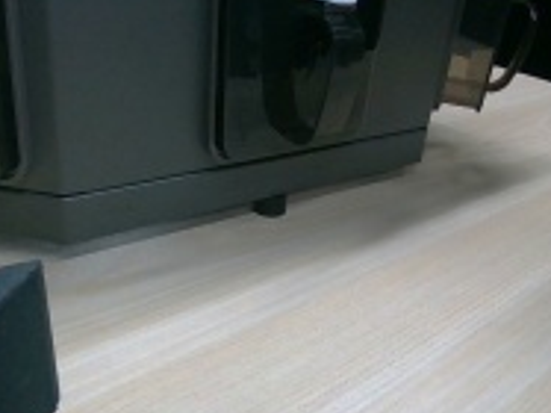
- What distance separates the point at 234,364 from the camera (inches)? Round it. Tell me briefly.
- Along the camera's viewing axis, the point at 234,364 is 8 in out.
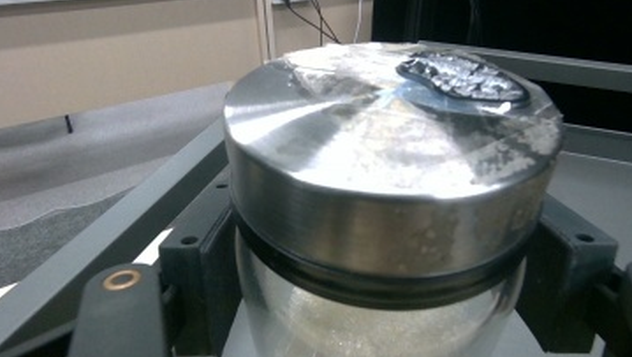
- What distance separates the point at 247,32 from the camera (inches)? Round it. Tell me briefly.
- Along the camera's viewing axis, the point at 247,32 is 76 in out.
